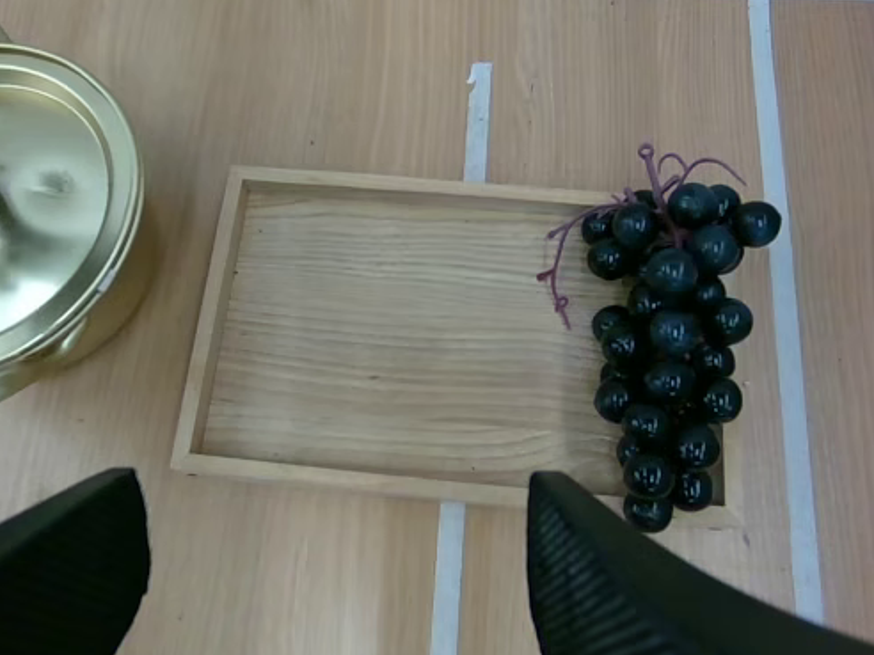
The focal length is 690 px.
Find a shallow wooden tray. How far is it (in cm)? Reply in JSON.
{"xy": [382, 350], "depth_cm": 34.9}
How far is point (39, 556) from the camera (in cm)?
8.4
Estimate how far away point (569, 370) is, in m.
0.342
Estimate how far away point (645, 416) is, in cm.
28.6
